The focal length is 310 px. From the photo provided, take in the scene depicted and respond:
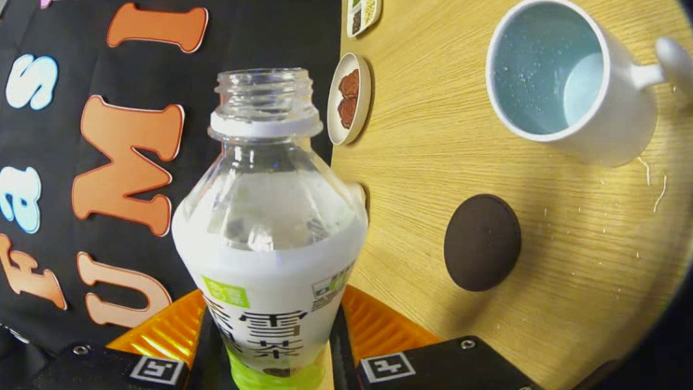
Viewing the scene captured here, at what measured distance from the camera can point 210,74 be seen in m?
0.655

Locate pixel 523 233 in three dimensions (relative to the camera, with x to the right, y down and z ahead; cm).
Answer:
(17.7, 4.9, 26.4)

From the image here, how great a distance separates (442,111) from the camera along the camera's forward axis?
382 mm

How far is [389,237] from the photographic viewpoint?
461mm

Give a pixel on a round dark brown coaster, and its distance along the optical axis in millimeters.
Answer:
(481, 243), 309 millimeters

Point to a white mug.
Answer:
(565, 79)

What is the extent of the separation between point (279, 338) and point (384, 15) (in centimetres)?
63.3

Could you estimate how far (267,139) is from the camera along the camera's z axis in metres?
0.078

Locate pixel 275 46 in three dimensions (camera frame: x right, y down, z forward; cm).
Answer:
(-17.1, -44.7, 69.8)

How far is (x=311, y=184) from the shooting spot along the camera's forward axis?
3.41 inches

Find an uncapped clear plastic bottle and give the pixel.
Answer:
[270,229]

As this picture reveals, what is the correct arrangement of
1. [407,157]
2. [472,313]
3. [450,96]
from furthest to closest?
[407,157]
[450,96]
[472,313]

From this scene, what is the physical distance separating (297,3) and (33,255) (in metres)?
1.209

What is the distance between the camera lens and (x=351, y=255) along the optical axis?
0.090m

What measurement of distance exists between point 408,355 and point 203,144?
712mm

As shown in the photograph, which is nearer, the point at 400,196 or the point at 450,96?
the point at 450,96

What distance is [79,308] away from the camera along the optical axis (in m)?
0.611

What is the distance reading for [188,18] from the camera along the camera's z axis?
61.6cm

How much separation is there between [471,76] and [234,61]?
1.972 ft

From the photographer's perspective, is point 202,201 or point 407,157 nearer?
point 202,201

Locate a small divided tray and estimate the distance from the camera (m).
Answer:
(363, 1), 0.582 m
